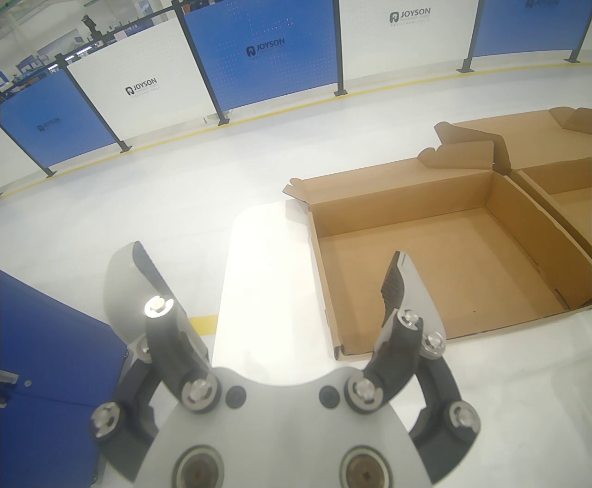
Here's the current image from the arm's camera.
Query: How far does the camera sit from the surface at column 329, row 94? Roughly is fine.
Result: 2.67 m.
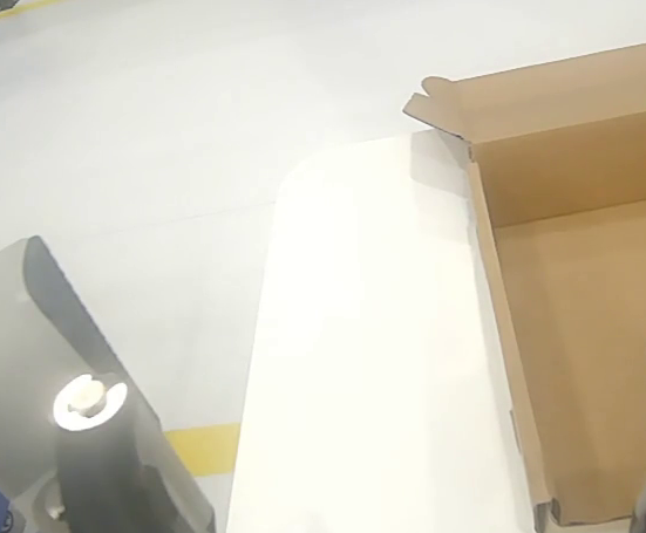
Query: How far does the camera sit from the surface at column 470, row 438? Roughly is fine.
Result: 0.31 m.
